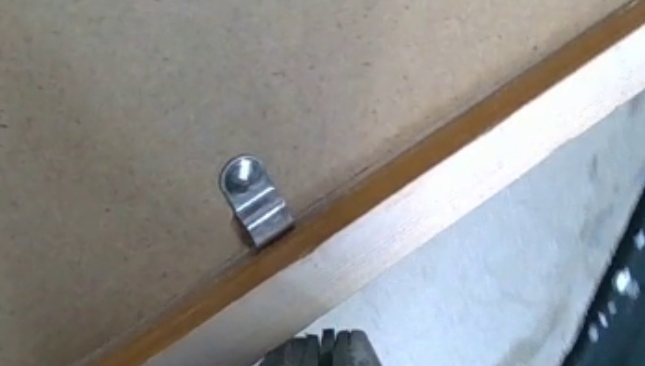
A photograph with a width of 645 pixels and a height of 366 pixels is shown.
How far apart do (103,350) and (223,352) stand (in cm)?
2.1

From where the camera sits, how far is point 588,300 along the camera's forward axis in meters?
0.217

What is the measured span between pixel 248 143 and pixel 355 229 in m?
0.026

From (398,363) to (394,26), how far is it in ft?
0.275

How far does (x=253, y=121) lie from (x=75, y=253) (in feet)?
0.115

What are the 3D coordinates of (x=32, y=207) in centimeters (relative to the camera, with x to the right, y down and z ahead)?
(-4.3, 0.4, 12.0)

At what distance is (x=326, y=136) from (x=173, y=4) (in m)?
0.037

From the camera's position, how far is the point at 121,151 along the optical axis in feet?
0.404

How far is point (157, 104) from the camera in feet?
0.402

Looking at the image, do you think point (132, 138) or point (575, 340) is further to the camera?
point (575, 340)

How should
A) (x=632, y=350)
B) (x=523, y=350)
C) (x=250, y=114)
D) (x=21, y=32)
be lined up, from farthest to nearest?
(x=632, y=350) → (x=523, y=350) → (x=250, y=114) → (x=21, y=32)

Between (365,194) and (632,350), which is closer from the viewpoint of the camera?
(365,194)

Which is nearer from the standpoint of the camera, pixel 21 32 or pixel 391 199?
pixel 21 32

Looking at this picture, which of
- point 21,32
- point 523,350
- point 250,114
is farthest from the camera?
point 523,350

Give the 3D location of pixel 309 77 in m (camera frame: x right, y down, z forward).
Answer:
(-0.002, -0.017, 0.134)

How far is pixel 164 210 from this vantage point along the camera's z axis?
131 millimetres

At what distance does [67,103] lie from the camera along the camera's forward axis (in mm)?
116

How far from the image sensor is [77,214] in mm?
124

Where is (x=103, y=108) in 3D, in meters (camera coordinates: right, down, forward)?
(-0.032, -0.011, 0.119)

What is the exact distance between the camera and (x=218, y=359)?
142mm

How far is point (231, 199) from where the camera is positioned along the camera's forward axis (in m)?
0.135

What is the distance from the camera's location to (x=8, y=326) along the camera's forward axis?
12.6 centimetres

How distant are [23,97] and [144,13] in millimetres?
20
